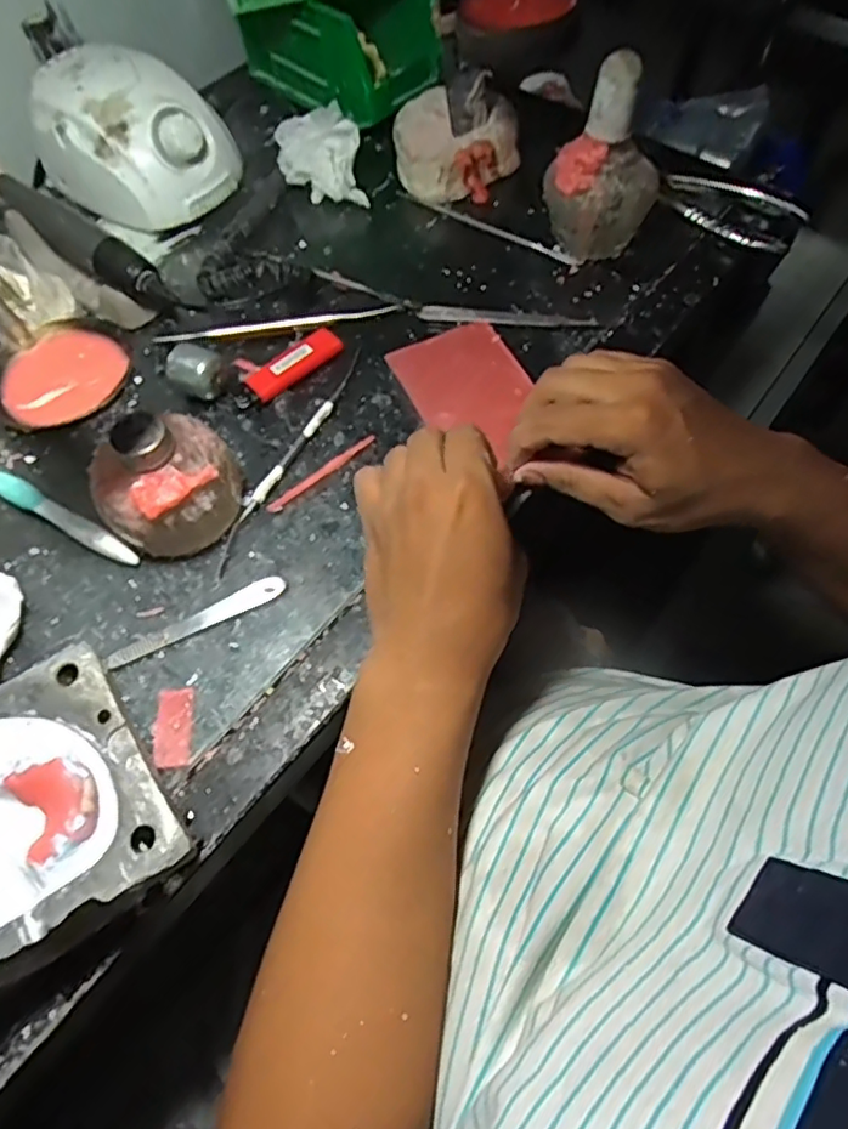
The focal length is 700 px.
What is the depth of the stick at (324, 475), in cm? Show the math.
Opposite edges: (268, 511), (375, 436)
Actual span ≈ 8.0 cm
Span in pixels = √((375 − 268)² + (511 − 436)²) = 131 px
Depth = focal length × actual span ÷ span in pixels = 700 × 8.0 ÷ 131 = 42.7 cm
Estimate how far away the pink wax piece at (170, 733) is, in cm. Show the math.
Opposite edges: (174, 689), (170, 769)
Actual span ≈ 4.0 cm
Span in pixels = √((174 − 170)² + (769 − 689)²) = 80 px
Depth = focal length × actual span ÷ span in pixels = 700 × 4.0 ÷ 80 = 35.0 cm
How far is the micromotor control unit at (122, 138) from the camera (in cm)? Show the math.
Opposite edges: (34, 142), (236, 144)
Actual span ≈ 15.3 cm
Span in pixels = √((236 − 34)² + (144 − 142)²) = 202 px
Depth = focal length × actual span ÷ span in pixels = 700 × 15.3 ÷ 202 = 53.0 cm
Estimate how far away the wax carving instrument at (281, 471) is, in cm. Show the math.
Opposite edges: (359, 352), (219, 560)
Actual span ≈ 15.5 cm
Span in pixels = √((359 − 219)² + (560 − 352)²) = 251 px
Depth = focal length × actual span ÷ span in pixels = 700 × 15.5 ÷ 251 = 43.2 cm
